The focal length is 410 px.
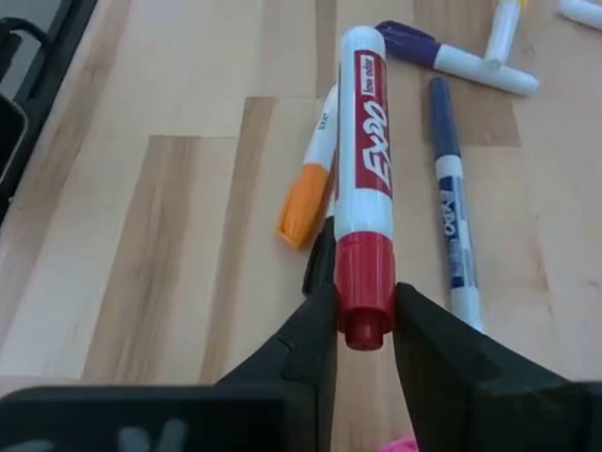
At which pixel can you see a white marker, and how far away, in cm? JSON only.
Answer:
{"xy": [360, 138], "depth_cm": 12.3}

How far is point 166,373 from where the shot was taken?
0.151 metres

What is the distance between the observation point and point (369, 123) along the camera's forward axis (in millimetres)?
126

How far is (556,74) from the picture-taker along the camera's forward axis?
20.3 cm

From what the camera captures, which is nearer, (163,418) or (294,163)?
(163,418)

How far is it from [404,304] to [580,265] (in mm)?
113

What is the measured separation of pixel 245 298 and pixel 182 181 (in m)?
0.063

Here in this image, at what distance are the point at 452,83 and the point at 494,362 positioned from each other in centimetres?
17.7

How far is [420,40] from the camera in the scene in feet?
0.663

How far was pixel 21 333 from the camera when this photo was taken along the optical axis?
0.161 m

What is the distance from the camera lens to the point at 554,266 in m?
0.159

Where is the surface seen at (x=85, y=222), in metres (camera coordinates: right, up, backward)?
(-0.093, 0.001, -0.181)

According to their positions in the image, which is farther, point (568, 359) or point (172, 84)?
point (172, 84)

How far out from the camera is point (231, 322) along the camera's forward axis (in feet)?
0.518

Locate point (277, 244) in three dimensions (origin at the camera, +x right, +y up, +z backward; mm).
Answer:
(-9, -8, -171)

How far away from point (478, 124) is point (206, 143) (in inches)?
5.16

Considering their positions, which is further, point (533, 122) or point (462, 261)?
point (533, 122)

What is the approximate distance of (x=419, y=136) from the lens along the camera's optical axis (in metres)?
0.191
